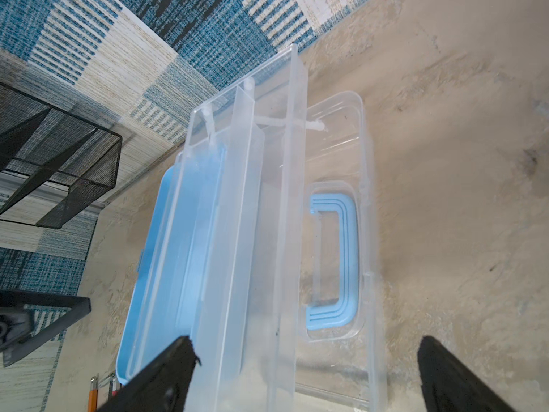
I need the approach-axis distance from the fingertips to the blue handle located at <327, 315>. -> about 4.2in
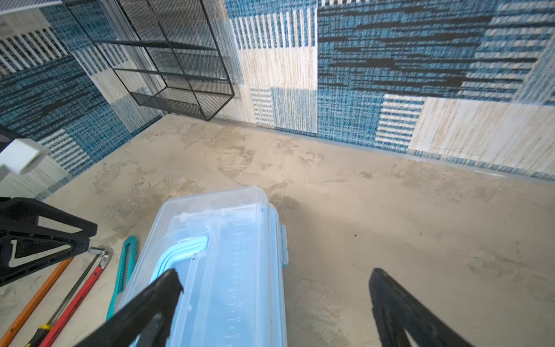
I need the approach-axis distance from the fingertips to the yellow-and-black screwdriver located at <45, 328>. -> about 4.0in
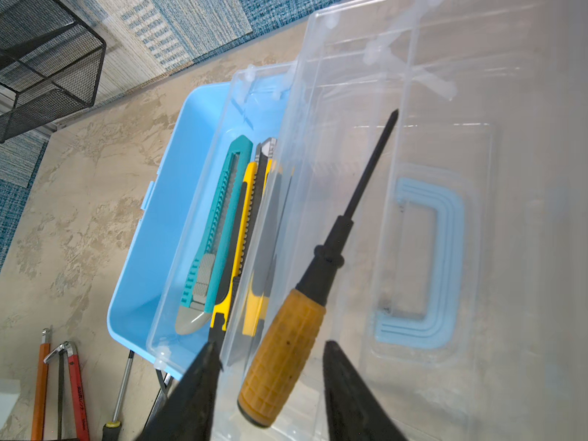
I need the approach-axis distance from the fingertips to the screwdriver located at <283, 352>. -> about 0.5in
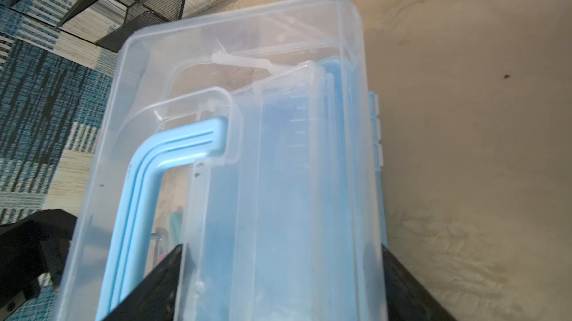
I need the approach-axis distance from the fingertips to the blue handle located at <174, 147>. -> about 1.0in
